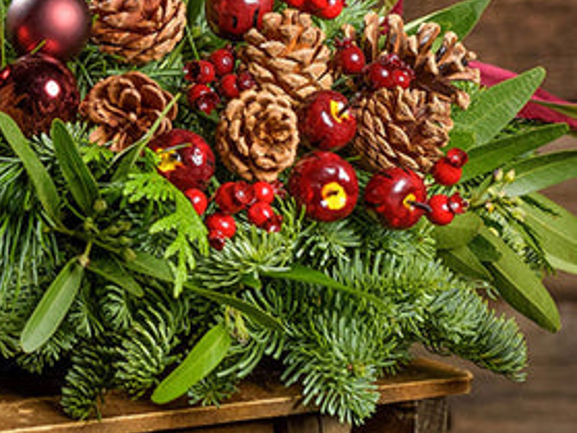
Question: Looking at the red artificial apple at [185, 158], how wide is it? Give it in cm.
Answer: 2.7 centimeters

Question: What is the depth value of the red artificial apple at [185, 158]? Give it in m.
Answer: 1.015 meters or so.

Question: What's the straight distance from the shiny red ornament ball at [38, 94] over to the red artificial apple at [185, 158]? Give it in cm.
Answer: My estimate is 6.9 centimeters.

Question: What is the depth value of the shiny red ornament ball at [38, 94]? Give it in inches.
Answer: I'd say 40.0 inches.

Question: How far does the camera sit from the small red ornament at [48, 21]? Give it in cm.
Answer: Close to 102.7 centimeters.

